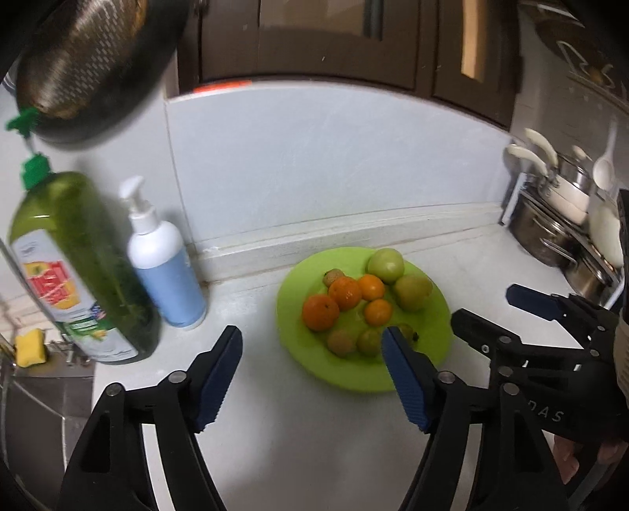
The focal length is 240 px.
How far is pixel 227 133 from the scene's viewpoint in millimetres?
222

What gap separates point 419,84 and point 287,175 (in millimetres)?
297

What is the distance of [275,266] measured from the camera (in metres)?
0.35

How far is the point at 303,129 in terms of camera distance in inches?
9.80

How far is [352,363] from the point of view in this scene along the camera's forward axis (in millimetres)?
234

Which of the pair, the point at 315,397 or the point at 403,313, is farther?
the point at 403,313

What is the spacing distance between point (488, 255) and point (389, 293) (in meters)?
0.29

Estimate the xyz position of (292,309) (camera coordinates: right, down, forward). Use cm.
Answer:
(-2.2, 5.0, 27.8)

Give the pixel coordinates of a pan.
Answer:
[91, 59]

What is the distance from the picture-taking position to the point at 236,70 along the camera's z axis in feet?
0.73

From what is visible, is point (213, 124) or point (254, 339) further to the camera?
point (254, 339)

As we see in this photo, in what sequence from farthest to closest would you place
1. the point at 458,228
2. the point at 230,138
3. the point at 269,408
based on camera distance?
the point at 458,228 → the point at 230,138 → the point at 269,408

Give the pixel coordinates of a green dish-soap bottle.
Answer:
(79, 271)

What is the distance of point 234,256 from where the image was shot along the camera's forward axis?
1.036 feet

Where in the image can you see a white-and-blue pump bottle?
[161,260]

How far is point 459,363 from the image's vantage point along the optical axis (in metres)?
0.24

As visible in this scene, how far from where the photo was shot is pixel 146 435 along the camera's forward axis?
158 mm

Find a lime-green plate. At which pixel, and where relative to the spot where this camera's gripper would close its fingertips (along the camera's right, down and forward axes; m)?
[436,326], offset (0.155, 0.039, 0.132)

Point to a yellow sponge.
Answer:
[28, 348]

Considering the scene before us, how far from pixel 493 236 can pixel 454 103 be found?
32.4 cm

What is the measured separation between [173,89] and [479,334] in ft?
1.18

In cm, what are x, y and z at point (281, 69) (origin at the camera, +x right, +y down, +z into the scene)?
(-4.0, -26.1, 24.0)
